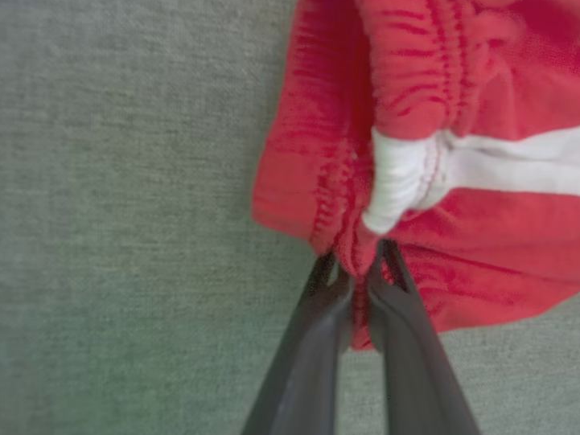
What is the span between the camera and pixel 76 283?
9.9 cm

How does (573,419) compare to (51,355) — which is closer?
(51,355)

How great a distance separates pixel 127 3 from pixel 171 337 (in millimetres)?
81

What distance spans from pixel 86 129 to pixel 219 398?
77 mm

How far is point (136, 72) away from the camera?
0.094 meters

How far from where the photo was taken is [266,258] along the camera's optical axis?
0.106 metres

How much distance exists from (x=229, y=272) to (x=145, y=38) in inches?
2.33

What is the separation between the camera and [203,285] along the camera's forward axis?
105mm

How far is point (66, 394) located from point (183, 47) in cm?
8.9

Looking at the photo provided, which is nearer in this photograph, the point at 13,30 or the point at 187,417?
the point at 13,30

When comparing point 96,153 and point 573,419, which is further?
point 573,419

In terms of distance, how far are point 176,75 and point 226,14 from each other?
0.75 inches

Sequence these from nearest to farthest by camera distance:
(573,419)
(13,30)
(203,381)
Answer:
1. (13,30)
2. (203,381)
3. (573,419)

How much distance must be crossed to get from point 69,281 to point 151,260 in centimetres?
1.8

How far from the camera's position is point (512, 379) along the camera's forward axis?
13.2 cm

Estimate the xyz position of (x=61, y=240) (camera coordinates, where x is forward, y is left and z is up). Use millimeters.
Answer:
(97, 52, -5)

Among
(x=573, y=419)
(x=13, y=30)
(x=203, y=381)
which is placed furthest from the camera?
(x=573, y=419)

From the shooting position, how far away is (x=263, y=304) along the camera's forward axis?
109 mm

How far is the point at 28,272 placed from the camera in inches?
3.81

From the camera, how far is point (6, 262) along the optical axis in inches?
3.77

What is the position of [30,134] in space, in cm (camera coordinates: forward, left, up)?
(9.3, 5.7, 1.8)

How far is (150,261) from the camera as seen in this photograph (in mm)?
101

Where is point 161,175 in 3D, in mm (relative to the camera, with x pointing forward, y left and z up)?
(98, 30, 10)
